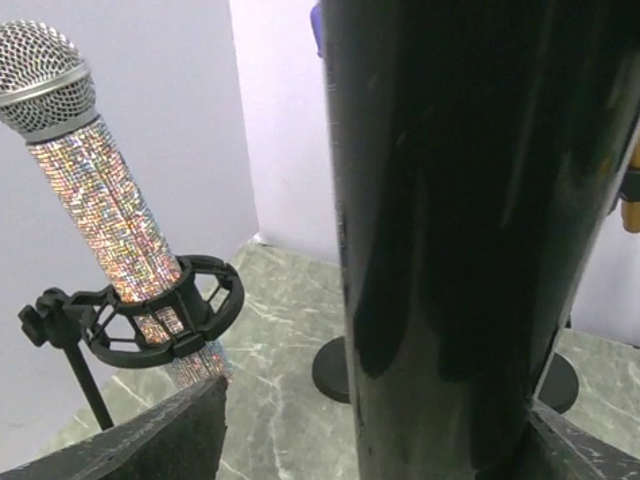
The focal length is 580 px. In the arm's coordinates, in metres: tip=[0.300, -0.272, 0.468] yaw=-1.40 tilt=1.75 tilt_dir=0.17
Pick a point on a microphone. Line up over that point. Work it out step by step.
Microphone: at (30, 68)
Where the gripper would land: below the image
Error right in the image ≈ -0.158 m
Error up in the image ≈ 0.172 m
Image right, in the arm's axes = (cos(yaw), sin(yaw)) = (cos(-1.40), sin(-1.40)) = (0.170, -0.985)
Image up, in the arm's axes = (-sin(yaw), cos(yaw)) = (0.985, 0.170)
Move = error right × image right + error up × image up = -0.158 × (0.170, -0.985) + 0.172 × (0.985, 0.170) = (0.143, 0.185) m
Target = tip + move = (0.300, -0.272) + (0.143, 0.185) = (0.443, -0.087) m
Distance to move = √(0.143² + 0.185²) = 0.234 m
Lined up before moving (within 0.02 m)? 0.234 ≥ 0.02, so no
